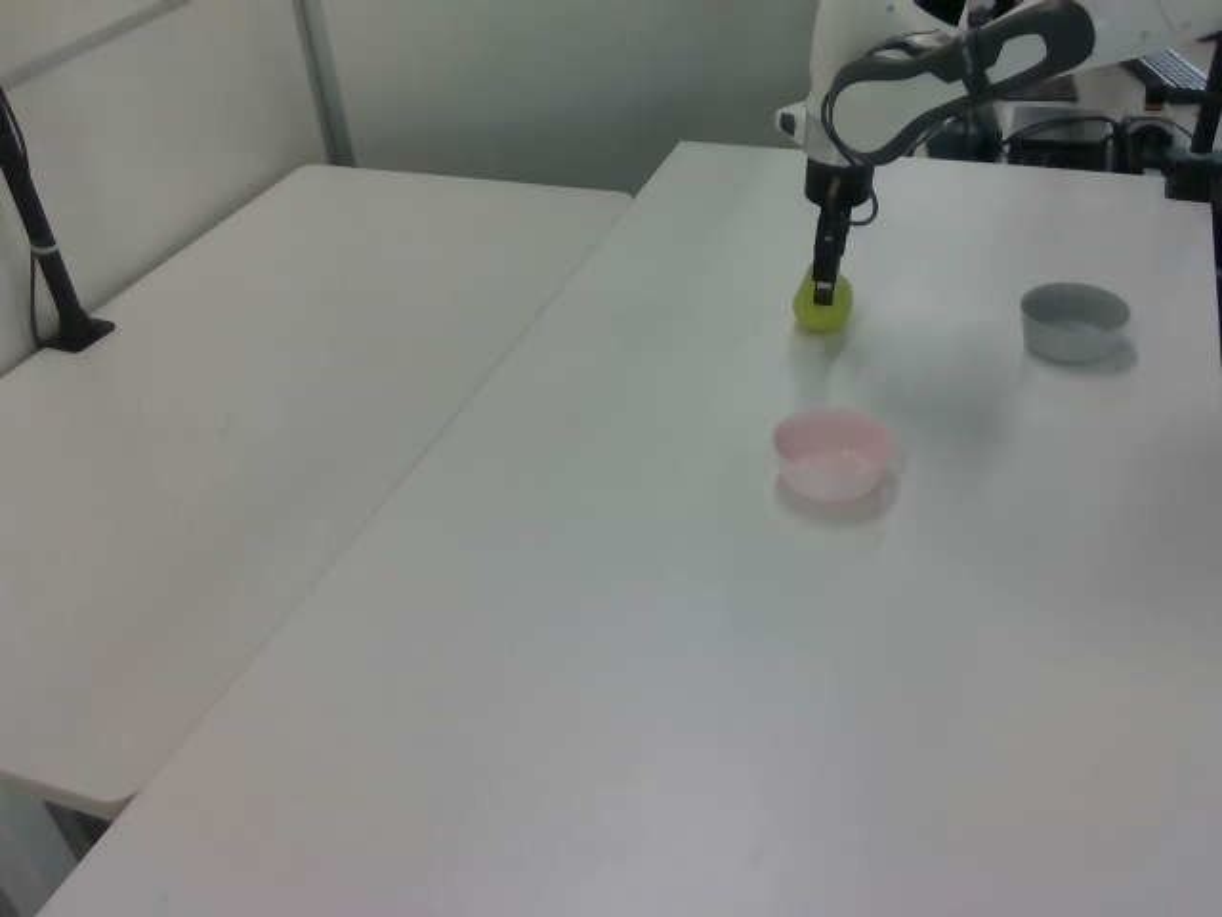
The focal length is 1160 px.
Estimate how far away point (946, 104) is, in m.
1.051
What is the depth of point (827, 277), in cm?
131.8
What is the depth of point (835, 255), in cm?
129.1
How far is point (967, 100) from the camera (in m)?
1.039
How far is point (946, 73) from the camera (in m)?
1.037
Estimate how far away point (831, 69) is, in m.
1.189
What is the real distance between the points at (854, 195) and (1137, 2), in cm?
37.8
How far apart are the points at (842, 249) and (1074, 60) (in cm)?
37.9
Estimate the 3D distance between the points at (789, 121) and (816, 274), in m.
0.171
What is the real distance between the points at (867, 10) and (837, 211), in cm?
22.0
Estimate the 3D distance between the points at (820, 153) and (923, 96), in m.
0.203
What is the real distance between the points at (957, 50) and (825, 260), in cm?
31.5
